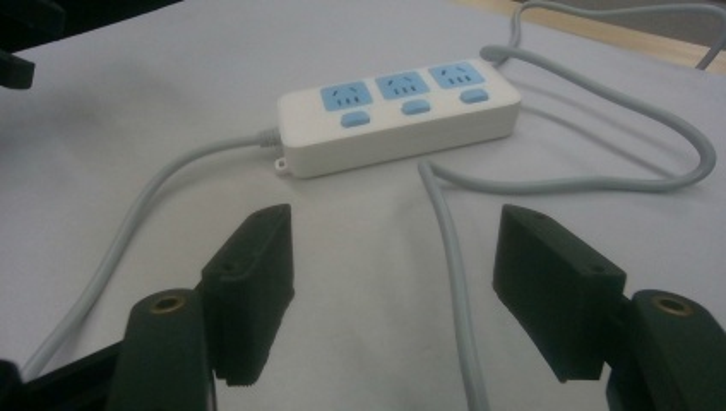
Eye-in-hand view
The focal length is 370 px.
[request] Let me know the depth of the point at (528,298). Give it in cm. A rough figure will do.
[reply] 9cm
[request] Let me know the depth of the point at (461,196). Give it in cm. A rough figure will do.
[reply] 24cm
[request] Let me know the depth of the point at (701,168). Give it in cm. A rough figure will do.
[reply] 23cm
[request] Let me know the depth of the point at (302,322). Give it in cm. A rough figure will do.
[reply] 19cm
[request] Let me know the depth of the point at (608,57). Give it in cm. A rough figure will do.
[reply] 34cm
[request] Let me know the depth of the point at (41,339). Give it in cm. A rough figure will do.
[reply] 19cm
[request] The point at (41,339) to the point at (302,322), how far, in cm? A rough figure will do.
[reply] 14cm
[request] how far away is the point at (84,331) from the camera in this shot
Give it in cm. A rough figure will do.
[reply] 19cm
